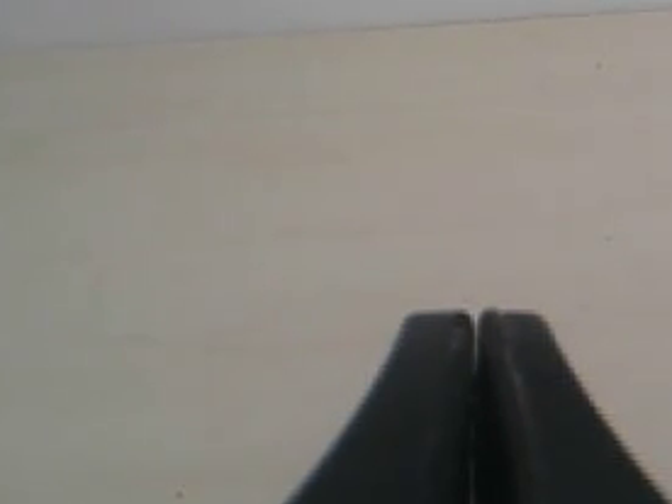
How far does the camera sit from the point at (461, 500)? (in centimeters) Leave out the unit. 9.2
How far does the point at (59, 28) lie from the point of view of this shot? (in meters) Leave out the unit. 0.675
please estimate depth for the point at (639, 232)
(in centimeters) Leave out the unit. 48.6
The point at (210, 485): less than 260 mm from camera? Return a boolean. False
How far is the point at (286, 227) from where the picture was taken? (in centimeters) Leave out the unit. 51.8
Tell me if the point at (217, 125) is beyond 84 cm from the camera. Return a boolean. False
